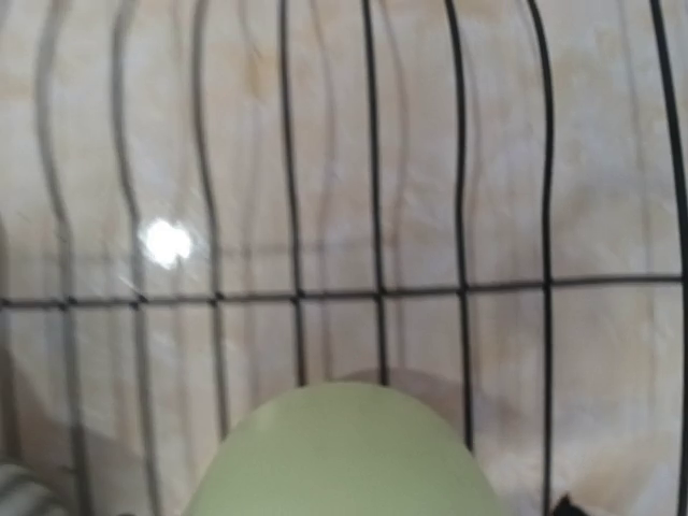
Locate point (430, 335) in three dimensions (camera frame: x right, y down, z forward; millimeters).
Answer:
(33, 28, 193)

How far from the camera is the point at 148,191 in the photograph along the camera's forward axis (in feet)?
0.636

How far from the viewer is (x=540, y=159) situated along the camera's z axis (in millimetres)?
194

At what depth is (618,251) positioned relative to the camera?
7.59 inches

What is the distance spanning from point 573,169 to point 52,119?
7.83 inches

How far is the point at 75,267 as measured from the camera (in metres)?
0.194

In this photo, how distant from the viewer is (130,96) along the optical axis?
19.4cm

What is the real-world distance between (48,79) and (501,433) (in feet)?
0.720

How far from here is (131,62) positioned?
0.194 m

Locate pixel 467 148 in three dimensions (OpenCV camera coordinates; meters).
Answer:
(0.046, -0.040, 0.194)

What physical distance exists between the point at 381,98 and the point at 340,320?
8.1 centimetres

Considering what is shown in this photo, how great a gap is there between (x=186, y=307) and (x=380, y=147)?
3.55 inches

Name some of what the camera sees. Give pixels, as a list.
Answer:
- pale green mug [344, 462]

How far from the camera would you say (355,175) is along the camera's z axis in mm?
194

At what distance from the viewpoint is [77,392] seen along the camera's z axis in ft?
0.633
